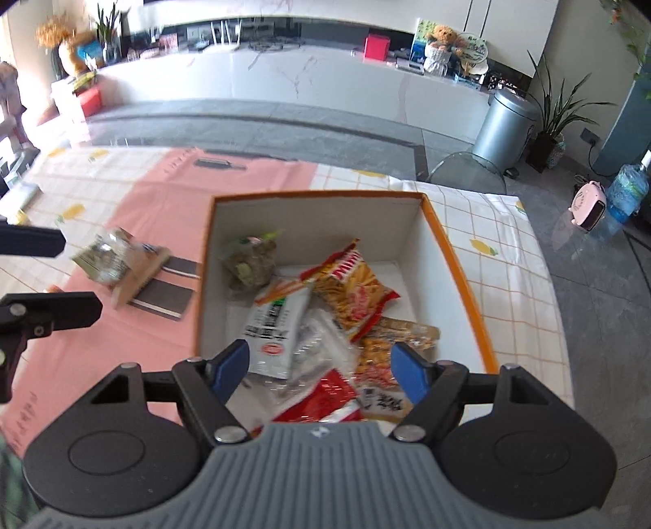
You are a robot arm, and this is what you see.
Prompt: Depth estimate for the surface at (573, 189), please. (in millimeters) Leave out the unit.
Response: 1391

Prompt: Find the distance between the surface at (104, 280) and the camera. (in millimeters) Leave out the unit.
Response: 294

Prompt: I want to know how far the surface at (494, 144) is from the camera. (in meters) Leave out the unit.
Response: 1.233

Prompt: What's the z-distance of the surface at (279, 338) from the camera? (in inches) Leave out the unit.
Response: 11.2

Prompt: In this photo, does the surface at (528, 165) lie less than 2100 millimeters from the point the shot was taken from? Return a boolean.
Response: true

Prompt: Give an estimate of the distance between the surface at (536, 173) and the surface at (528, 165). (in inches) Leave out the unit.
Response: 2.7

